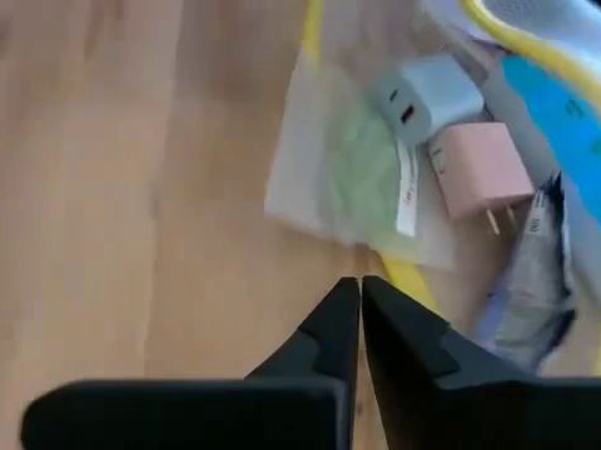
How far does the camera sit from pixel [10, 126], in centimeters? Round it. Approximately 18 centimeters.
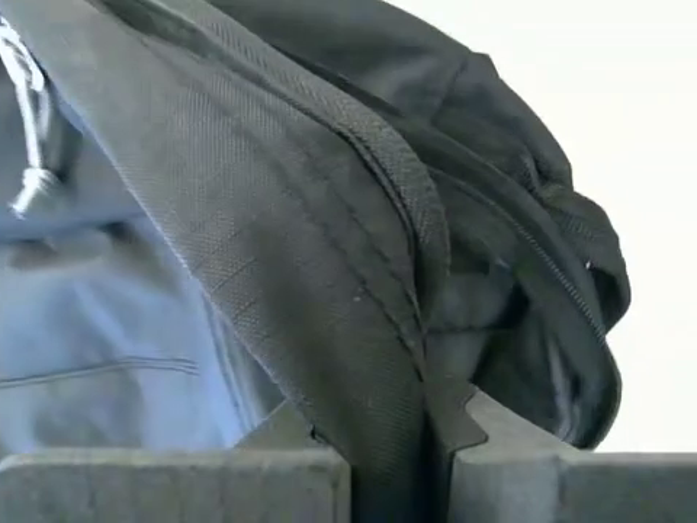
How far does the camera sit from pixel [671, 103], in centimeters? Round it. Approximately 23 centimeters.
